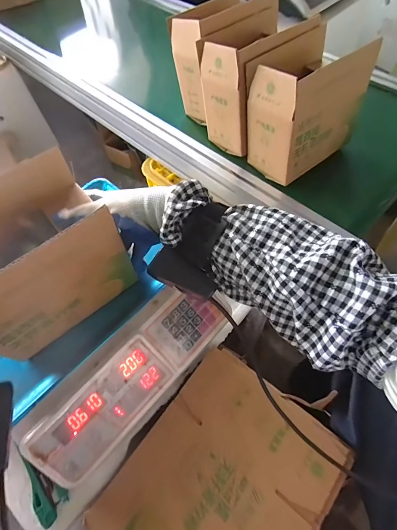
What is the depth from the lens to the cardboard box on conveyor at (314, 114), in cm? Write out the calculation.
Edges: (325, 24), (267, 179)
Physical size across the line of sight ≈ 28.1 cm
Apparent size = √((325 − 267)² + (179 − 24)²) = 165 px
Focal length ≈ 300 px
Distance = focal length × physical size ÷ apparent size = 300 × 28.1 ÷ 165 = 51.1 cm
